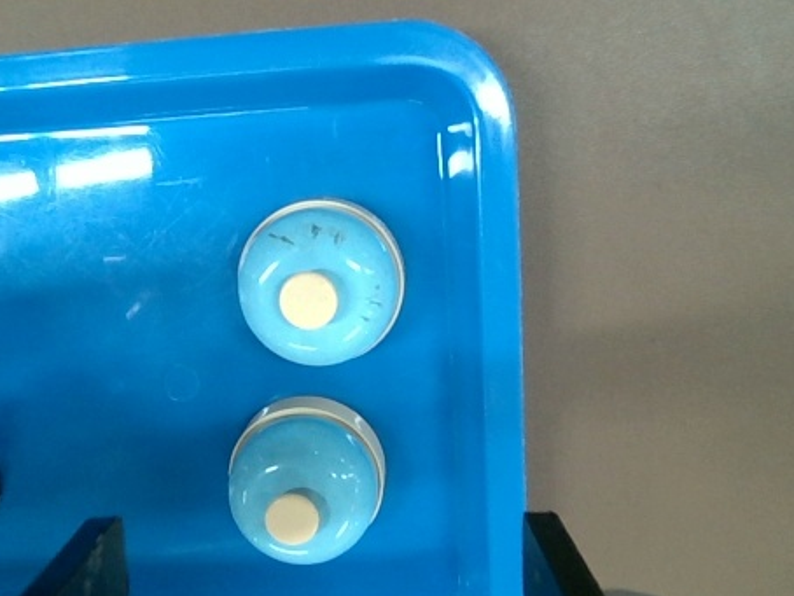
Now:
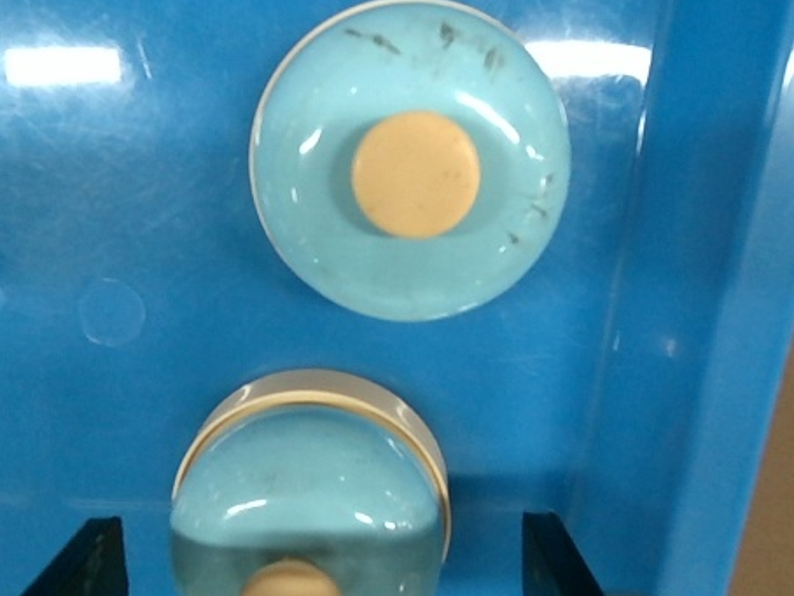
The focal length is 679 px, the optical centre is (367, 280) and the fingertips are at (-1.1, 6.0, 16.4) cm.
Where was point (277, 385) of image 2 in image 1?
[279, 406]
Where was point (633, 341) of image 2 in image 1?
[457, 352]
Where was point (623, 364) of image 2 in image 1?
[456, 365]
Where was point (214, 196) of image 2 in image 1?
[226, 313]
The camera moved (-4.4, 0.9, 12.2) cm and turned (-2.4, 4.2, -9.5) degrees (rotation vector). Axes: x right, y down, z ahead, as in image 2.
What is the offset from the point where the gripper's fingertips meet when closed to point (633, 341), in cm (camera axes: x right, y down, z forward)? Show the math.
Match in image 1: (457, 352)
Lens distortion: small
With the camera's turn undone = (457, 352) rotated by (2.4, -4.2, 9.5) degrees = (396, 333)
Parallax in x = 396 − 633 = -237 px
Pixels from centre = 396 − 367 = 29 px
Depth = (focal length × move right − pixels from centre × move ahead) ÷ parallax = (679 × (-4.4) − 29 × 12.2) ÷ (-237) = (-2987.6 − 353.8) ÷ (-237) = -3341.4 ÷ (-237) = 14.1 cm
Right of the camera = (x − centre x) × depth ÷ focal length = (633 − 367) × 14.1 ÷ 679 = 5.5 cm
Down from the camera = (y − centre y) × depth ÷ focal length = (341 − 280) × 14.1 ÷ 679 = 1.3 cm
From the fingertips = (right, down, depth) − fingertips = (5.5, 1.3, 14.1) − (-1.1, 6.0, 16.4) = (6.6, -4.7, -2.3) cm
Would closing now pinch that exact spot? no
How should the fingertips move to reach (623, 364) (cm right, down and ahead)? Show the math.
Match in image 1: (456, 365)
Lens distortion: small
With the camera's turn undone = (456, 365) rotated by (2.4, -4.2, 9.5) degrees = (393, 345)
Parallax in x = 393 − 623 = -230 px
Pixels from centre = 393 − 367 = 26 px
Depth = (focal length × move right − pixels from centre × move ahead) ÷ parallax = (679 × (-4.4) − 26 × 12.2) ÷ (-230) = (-2987.6 − 317.2) ÷ (-230) = -3304.8 ÷ (-230) = 14.4 cm
Right of the camera = (x − centre x) × depth ÷ focal length = (623 − 367) × 14.4 ÷ 679 = 5.4 cm
Down from the camera = (y − centre y) × depth ÷ focal length = (364 − 280) × 14.4 ÷ 679 = 1.8 cm
From the fingertips = (right, down, depth) − fingertips = (5.4, 1.8, 14.4) − (-1.1, 6.0, 16.4) = (6.5, -4.2, -2.0) cm
Would closing now pinch that exact spot? no
